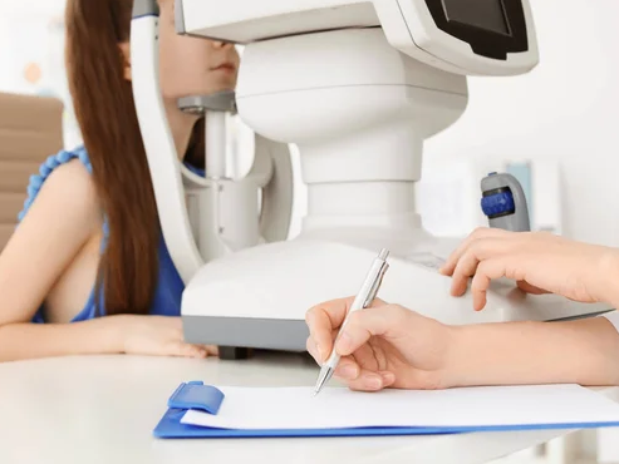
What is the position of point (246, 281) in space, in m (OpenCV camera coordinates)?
(-0.06, 0.05, 0.84)

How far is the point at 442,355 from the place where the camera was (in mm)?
635

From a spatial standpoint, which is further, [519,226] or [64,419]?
[519,226]

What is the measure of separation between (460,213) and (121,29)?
1.78 m

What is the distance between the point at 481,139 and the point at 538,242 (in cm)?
233

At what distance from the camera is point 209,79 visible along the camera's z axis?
113 cm

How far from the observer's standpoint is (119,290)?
109cm

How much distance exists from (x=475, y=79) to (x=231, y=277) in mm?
2316

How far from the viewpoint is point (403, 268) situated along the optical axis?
778 mm

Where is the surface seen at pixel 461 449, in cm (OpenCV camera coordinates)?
(9, 12, 49)

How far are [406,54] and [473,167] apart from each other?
2006 millimetres

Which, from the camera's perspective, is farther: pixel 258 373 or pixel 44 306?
pixel 44 306

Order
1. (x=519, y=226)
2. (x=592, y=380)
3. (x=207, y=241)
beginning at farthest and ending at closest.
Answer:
(x=207, y=241), (x=519, y=226), (x=592, y=380)

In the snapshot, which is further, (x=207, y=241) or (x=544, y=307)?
(x=207, y=241)

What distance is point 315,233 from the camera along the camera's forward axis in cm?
88

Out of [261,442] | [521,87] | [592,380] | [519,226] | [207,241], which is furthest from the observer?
[521,87]

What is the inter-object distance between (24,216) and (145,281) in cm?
20

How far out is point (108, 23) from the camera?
45.2 inches

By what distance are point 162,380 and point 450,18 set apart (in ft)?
1.39

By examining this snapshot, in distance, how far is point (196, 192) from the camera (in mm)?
1057

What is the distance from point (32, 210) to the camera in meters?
1.12

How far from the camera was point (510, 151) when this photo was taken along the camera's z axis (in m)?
2.91

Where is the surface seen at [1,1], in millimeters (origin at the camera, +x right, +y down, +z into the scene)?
(-1240, -928, 3473)
